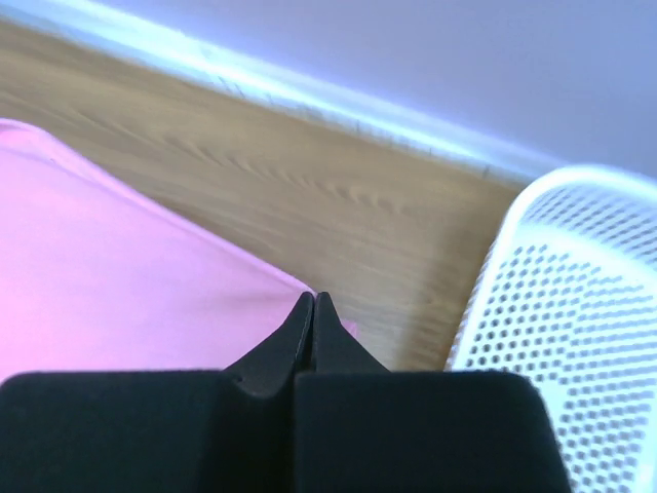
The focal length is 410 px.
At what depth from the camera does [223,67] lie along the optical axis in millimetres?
407

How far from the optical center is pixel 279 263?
1.209 feet

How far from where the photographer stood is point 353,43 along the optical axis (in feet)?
1.164

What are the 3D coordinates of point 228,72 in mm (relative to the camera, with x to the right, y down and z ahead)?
(-103, -178, 406)

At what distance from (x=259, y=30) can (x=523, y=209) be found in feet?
0.932

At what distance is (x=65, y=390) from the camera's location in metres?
0.033

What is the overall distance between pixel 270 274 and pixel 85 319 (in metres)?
0.155

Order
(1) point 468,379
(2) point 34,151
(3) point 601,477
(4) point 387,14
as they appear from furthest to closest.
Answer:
(2) point 34,151 > (3) point 601,477 > (4) point 387,14 > (1) point 468,379

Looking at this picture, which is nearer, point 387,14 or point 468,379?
point 468,379

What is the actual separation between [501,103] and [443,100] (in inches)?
2.05

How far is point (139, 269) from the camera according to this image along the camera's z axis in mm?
345

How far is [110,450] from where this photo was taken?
3.0cm

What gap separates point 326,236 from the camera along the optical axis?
37.5 cm

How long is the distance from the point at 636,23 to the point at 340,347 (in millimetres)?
303

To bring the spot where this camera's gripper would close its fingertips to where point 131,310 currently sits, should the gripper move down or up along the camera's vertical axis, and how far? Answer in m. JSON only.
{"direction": "down", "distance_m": 0.031}

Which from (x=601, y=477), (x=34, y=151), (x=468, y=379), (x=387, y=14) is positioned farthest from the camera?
(x=34, y=151)

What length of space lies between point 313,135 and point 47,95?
0.260m

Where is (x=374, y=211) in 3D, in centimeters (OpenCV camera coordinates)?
(4.1, -3.6, 38.3)

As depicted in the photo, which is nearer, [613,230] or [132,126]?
[613,230]

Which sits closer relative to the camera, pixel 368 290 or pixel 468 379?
pixel 468 379

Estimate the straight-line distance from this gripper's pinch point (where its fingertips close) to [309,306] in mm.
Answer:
20

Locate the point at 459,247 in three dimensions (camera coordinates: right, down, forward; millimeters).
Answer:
(121, -2, 380)

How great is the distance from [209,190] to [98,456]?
1.206ft

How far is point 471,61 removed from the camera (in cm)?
32.9

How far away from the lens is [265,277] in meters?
0.353

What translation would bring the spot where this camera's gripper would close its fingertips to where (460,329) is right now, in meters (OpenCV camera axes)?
(0.113, 0.047, 0.188)

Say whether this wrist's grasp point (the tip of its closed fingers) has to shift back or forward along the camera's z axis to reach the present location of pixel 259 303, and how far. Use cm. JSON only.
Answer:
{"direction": "forward", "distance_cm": 19.5}
